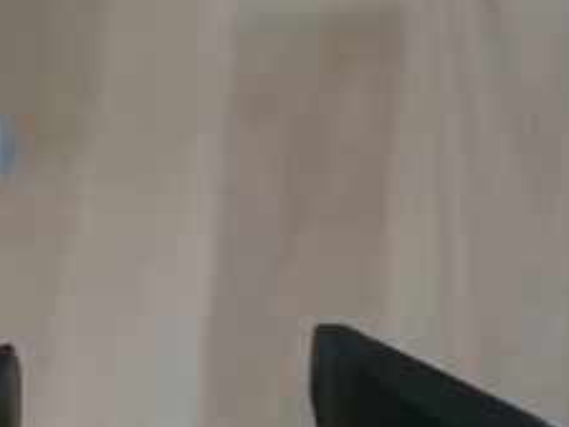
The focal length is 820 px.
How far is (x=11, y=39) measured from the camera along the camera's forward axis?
0.270 metres

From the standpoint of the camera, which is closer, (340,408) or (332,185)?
(340,408)

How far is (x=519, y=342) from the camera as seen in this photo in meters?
0.221

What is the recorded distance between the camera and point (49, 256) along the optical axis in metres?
0.247

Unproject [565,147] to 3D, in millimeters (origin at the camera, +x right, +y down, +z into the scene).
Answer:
(69, -17, 232)

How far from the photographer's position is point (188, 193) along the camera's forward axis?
9.65 inches

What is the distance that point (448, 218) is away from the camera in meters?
0.232

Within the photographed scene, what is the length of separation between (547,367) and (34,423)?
138mm

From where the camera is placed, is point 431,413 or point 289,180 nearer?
point 431,413

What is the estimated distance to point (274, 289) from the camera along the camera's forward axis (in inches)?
9.21

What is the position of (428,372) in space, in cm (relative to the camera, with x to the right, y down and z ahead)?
(1.5, 1.7, 9.6)

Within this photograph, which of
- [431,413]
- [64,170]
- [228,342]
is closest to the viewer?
[431,413]

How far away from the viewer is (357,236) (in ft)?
0.769

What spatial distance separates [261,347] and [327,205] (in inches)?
1.71

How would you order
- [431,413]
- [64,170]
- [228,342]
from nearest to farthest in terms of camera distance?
1. [431,413]
2. [228,342]
3. [64,170]

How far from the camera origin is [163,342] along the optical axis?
9.24 inches

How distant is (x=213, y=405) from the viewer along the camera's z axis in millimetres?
228

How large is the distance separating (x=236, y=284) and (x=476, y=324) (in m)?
0.062

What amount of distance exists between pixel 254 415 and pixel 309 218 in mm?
56

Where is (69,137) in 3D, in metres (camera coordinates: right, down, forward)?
(-0.068, -0.025, 0.256)

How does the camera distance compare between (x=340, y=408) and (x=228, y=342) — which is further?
(x=228, y=342)

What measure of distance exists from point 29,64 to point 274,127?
88mm

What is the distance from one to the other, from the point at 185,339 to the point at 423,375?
0.482ft
